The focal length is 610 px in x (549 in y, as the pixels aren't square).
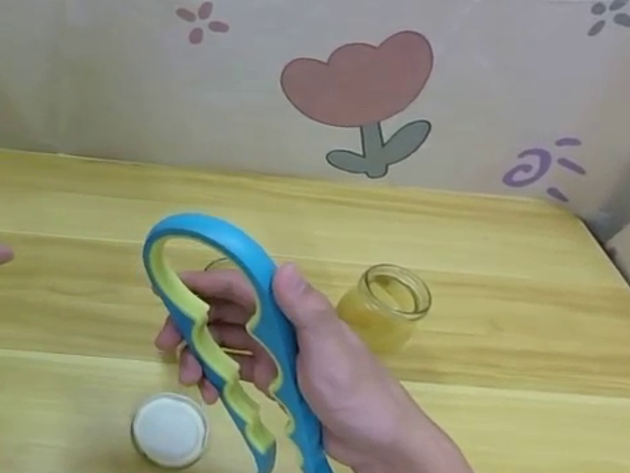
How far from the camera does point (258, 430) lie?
38.1 cm

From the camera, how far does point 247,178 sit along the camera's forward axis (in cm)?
72.4

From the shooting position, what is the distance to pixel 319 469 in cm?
37.0

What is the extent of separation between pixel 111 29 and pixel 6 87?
0.143 m

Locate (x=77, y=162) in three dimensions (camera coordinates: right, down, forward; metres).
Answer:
(-0.268, -0.091, 0.662)

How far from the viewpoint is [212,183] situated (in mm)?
703

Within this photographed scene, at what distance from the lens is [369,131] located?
71.0cm

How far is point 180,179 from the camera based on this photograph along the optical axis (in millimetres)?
691

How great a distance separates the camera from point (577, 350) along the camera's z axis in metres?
0.701

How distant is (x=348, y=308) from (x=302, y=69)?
264mm

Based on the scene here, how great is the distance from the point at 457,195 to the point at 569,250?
0.129 metres

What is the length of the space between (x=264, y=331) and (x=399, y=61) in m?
0.409

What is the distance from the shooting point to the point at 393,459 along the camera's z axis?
331 mm

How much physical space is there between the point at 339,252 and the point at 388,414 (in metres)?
0.371

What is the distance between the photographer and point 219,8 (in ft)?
1.686

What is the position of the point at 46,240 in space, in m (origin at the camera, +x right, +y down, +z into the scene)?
(-0.256, 0.009, 0.559)

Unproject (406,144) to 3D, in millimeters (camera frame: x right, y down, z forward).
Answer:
(102, -119, 745)

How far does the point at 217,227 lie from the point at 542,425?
16.26 inches
